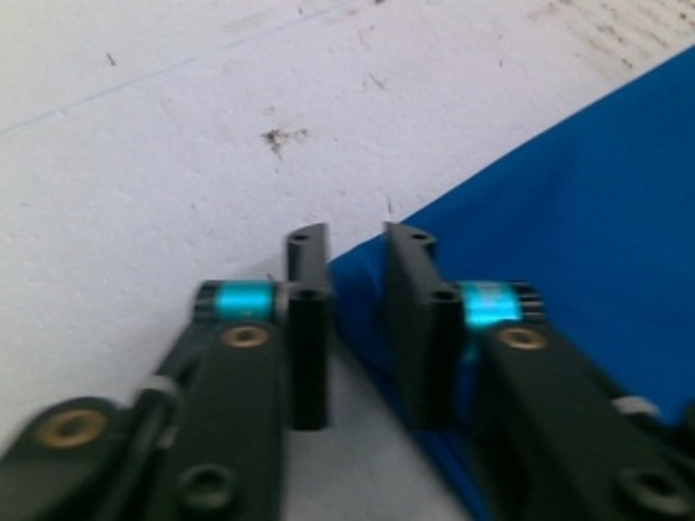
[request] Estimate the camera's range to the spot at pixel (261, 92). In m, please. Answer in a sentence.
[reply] The distance between the lens and the spot at pixel (261, 92) is 0.143 m.
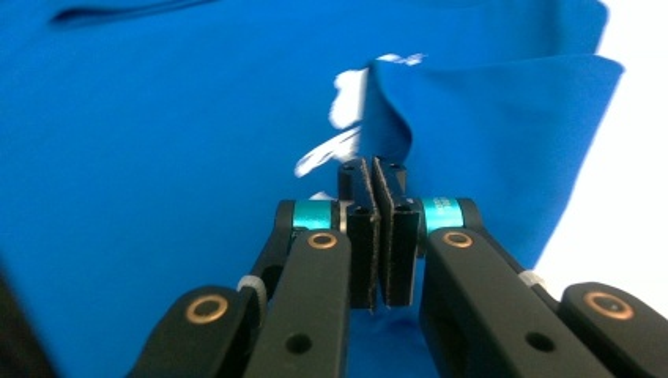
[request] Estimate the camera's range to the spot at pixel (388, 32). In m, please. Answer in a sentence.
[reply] The distance between the lens and the spot at pixel (388, 32) is 0.169 m.
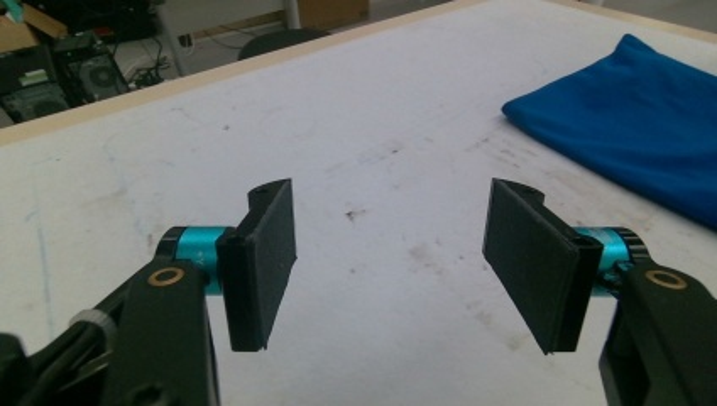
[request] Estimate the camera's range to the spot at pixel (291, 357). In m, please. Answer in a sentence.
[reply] The distance between the lens and the spot at pixel (291, 357) is 0.176 m.
